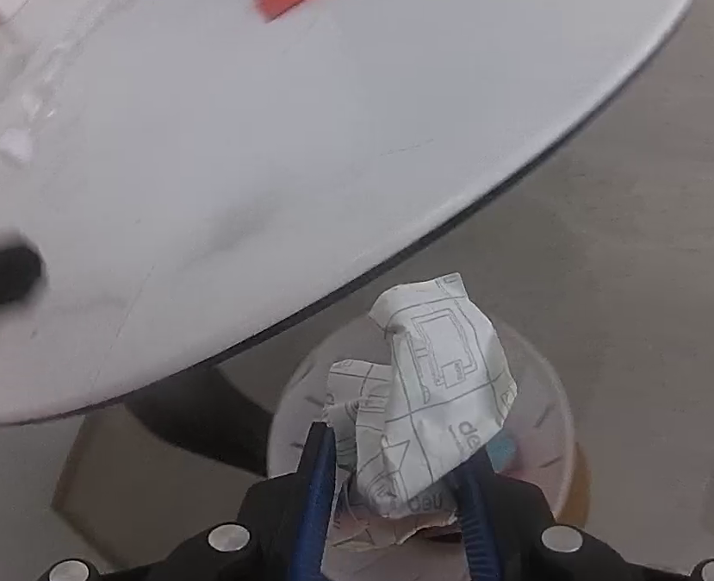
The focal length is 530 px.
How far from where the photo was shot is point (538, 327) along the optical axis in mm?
918

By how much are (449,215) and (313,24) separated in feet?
0.58

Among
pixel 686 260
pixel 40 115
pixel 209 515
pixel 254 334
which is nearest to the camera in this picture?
pixel 254 334

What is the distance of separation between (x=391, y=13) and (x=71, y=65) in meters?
0.32

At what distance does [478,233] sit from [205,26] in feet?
2.54

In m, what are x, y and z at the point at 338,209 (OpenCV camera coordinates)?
(-0.009, -0.037, 0.238)

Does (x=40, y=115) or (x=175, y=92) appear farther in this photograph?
(x=40, y=115)

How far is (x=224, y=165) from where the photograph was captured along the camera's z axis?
27.6 centimetres

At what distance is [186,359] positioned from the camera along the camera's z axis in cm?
23.3

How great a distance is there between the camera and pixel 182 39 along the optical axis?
1.176 feet

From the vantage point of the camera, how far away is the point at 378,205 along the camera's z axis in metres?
0.23

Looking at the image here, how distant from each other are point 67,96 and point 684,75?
4.162 feet

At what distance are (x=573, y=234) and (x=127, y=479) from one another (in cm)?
108.1

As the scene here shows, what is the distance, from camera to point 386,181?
9.26 inches

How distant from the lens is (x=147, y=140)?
31.3cm

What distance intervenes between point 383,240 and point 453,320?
0.12 m

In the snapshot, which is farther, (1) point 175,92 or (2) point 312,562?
(1) point 175,92

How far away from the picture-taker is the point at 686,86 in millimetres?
1017

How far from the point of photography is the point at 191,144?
0.966ft

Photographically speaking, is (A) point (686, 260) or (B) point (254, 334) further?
(A) point (686, 260)

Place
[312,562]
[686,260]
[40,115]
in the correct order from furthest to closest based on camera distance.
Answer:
[686,260] > [40,115] > [312,562]

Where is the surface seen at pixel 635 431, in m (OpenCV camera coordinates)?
(0.468, 0.237, 0.788)

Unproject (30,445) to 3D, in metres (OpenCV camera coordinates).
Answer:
(-0.782, 0.357, 1.051)
